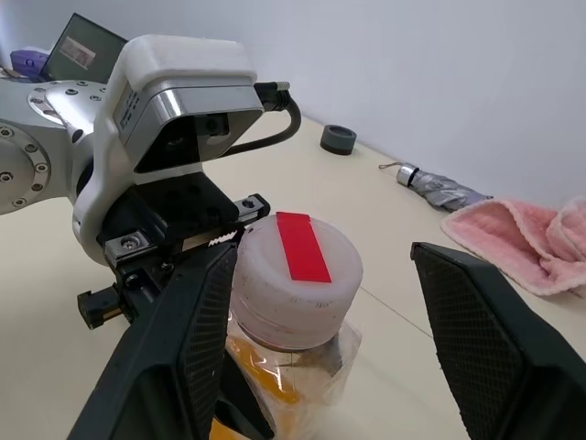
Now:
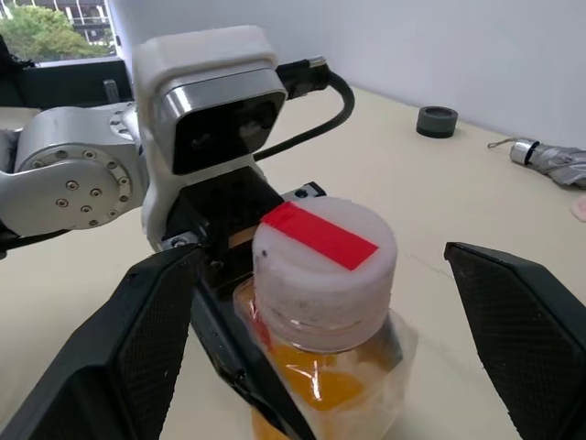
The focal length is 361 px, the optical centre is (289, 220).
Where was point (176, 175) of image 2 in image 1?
[135, 173]
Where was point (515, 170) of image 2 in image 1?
[400, 191]
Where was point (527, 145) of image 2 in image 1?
[410, 170]
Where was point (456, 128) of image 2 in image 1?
[354, 148]
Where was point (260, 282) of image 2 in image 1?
[244, 283]
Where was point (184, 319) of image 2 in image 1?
on the gripper
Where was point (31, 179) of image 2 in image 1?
out of view
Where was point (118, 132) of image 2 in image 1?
[42, 112]
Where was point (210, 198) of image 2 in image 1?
[167, 197]
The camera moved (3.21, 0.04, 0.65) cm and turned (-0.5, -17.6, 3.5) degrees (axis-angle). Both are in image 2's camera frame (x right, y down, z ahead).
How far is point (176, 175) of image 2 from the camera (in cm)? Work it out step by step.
Match in image 1: (135, 173)
Lens distortion: small
With the camera's turn undone = (135, 173) rotated by (0.5, 17.6, -3.5) degrees = (252, 179)
Shift in x = 252 − 176 = 76 px
Pixels from centre = 252 − 289 = -37 px
Depth = (focal length × move right − pixels from centre × move ahead) ÷ shift = (361 × 3.21 − (-37) × 0.65) ÷ 76 = (1158.81 − (-24.05)) ÷ 76 = 1182.86 ÷ 76 = 15.6 cm
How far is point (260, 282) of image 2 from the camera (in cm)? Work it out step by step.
Match in image 1: (244, 283)
Lens distortion: small
With the camera's turn undone = (244, 283) rotated by (0.5, 17.6, -3.5) degrees = (360, 280)
Shift in x = 360 − 260 = 100 px
Pixels from centre = 360 − 289 = 71 px
Depth = (focal length × move right − pixels from centre × move ahead) ÷ shift = (361 × 3.21 − 71 × 0.65) ÷ 100 = (1158.81 − 46.15) ÷ 100 = 1112.66 ÷ 100 = 11.1 cm
